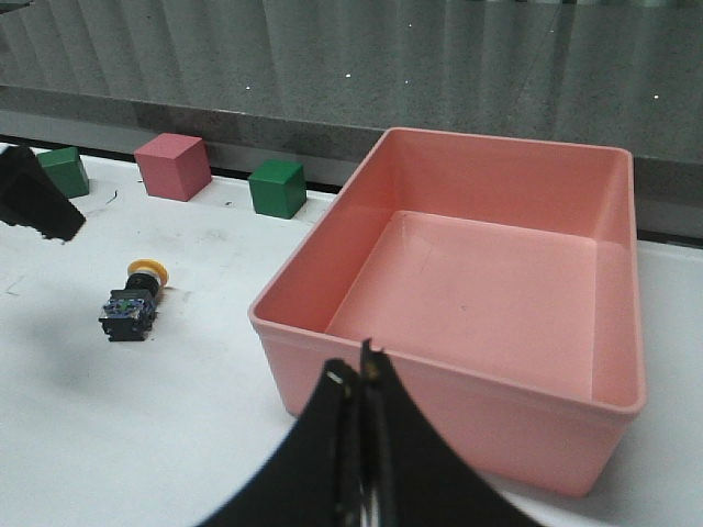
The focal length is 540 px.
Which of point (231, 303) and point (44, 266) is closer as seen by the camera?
point (231, 303)

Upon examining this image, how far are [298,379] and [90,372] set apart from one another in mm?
204

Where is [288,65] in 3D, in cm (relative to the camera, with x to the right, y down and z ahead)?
(-8.6, -26.7, 78.0)

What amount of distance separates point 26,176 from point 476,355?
0.36 meters

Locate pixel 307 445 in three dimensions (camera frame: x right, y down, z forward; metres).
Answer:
(-0.006, 0.029, 0.080)

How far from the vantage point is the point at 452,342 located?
463 mm

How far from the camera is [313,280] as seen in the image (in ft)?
1.46

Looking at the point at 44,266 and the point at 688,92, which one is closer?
the point at 44,266

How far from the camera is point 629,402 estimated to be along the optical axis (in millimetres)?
302

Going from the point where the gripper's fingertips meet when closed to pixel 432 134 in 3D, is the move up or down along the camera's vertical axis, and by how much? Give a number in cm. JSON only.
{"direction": "up", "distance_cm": 15.3}

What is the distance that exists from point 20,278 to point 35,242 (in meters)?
0.07

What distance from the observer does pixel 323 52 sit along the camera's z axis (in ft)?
2.67

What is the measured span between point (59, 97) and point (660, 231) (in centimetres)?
77.2

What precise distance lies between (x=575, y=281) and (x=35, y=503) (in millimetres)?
474

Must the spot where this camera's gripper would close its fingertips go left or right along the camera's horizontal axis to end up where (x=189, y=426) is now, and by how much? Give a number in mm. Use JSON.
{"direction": "left", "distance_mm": 124}

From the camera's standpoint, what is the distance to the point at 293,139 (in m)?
0.65

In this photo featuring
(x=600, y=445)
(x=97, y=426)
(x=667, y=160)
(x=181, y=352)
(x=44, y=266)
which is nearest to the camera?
(x=600, y=445)

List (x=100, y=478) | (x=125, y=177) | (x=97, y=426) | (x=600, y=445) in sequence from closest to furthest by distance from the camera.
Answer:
(x=600, y=445) → (x=100, y=478) → (x=97, y=426) → (x=125, y=177)

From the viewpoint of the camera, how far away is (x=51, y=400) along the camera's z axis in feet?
1.45

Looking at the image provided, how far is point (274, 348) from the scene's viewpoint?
36.5 centimetres

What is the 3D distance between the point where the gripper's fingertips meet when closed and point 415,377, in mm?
220

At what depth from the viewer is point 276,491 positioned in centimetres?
6.8

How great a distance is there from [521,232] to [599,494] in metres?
0.29

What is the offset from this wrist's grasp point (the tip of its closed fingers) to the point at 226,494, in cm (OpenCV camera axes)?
(-8.5, 13.4, 25.3)

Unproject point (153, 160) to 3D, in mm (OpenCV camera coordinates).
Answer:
(-236, -109, 659)

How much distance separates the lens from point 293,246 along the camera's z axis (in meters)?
0.59

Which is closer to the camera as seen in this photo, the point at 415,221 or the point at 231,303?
the point at 231,303
